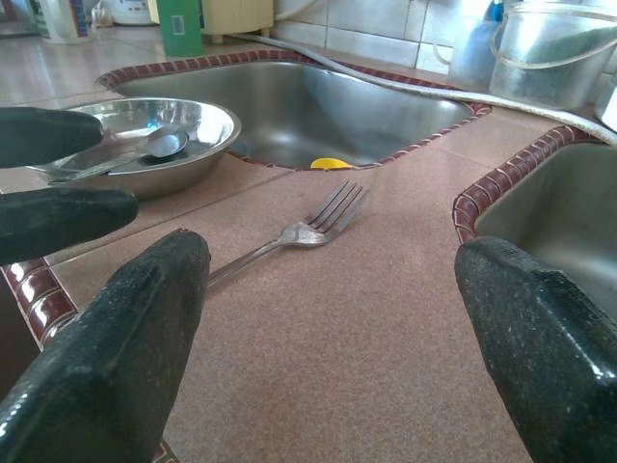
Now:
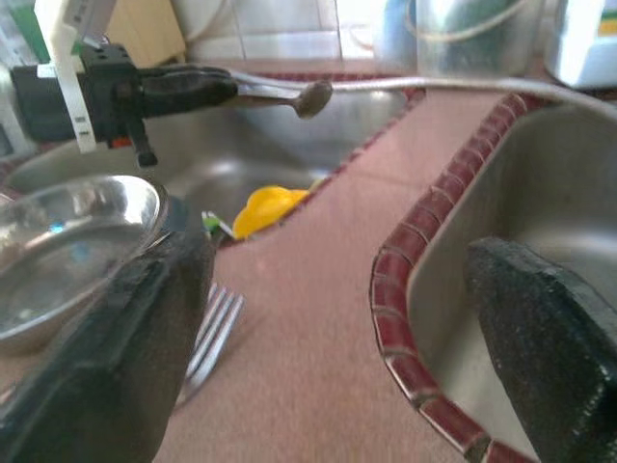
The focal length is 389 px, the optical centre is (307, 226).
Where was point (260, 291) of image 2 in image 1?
[368, 200]
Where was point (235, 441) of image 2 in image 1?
[363, 270]
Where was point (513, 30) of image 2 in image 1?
[578, 74]
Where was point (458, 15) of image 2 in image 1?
[539, 51]
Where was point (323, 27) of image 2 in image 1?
[406, 37]
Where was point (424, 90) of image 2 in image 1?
[491, 106]
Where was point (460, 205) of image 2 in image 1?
[515, 188]
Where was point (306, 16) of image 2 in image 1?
[394, 24]
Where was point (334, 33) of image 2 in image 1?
[415, 44]
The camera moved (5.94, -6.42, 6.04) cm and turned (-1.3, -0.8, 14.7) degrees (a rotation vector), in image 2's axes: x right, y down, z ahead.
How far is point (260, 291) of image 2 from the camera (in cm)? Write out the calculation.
Same point in image 1: (368, 200)
Lens distortion: small
With the camera's turn undone = (368, 200) rotated by (1.3, 0.8, -14.7) degrees = (364, 176)
Shift in y = 176 - 291 = -115 px
Pixels from centre = 176 - 226 = -50 px
Depth = (focal length * move down - pixels from centre * move ahead) / shift = (389 * (-6.42) - (-50) * 6.04) / (-115) = (-2497.38 - (-302)) / (-115) = -2195.38 / (-115) = 19.1 cm
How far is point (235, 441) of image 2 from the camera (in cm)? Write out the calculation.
Same point in image 1: (363, 270)
Lens distortion: small
With the camera's turn undone = (363, 270) rotated by (1.3, 0.8, -14.7) degrees = (377, 245)
Shift in y = 245 - 441 = -196 px
Pixels from centre = 245 - 226 = 19 px
Depth = (focal length * move down - pixels from centre * move ahead) / shift = (389 * (-6.42) - 19 * 6.04) / (-196) = (-2497.38 - 114.76) / (-196) = -2612.14 / (-196) = 13.3 cm
